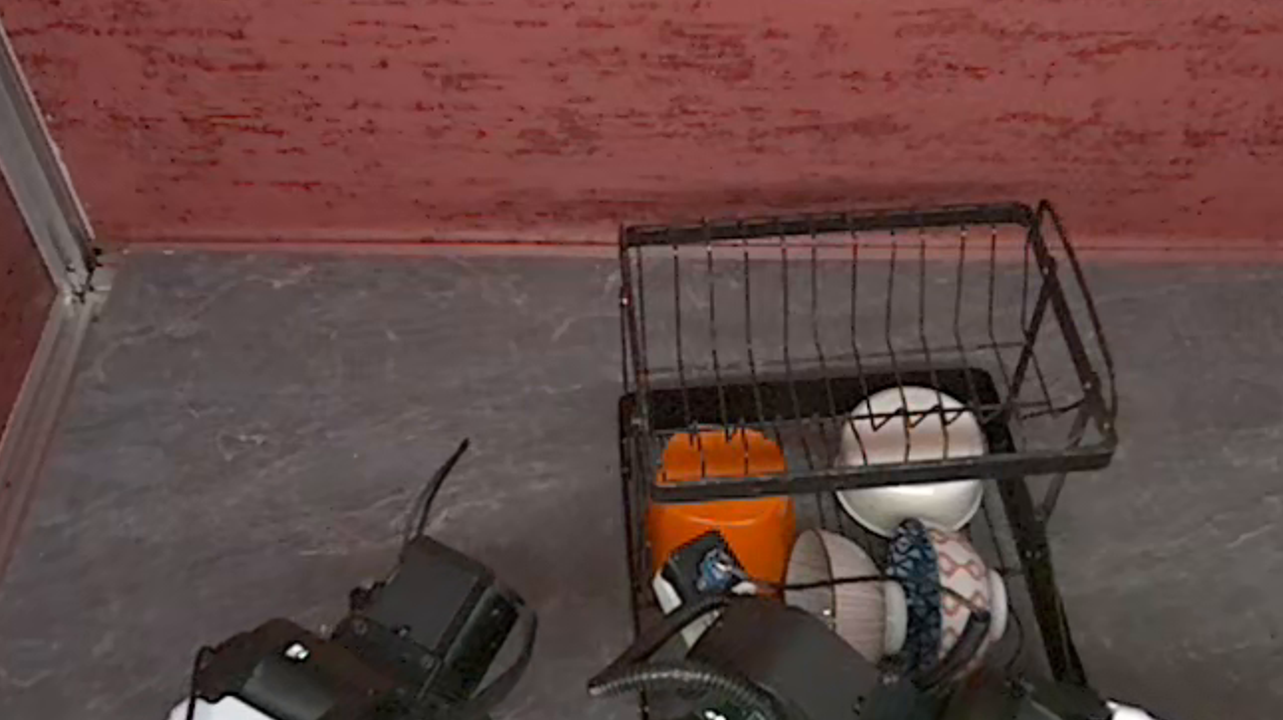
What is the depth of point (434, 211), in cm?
124.4
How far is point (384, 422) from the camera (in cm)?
112.7
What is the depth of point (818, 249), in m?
0.90
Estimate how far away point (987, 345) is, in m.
0.92
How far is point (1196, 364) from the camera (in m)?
1.18
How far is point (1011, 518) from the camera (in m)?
1.03
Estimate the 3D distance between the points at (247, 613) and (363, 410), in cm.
19.1
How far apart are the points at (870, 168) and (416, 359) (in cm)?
40.7
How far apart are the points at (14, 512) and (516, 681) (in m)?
0.58
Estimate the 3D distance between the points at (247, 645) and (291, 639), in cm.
1.8
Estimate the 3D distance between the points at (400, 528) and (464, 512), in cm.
4.8
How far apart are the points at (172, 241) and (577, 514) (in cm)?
47.3
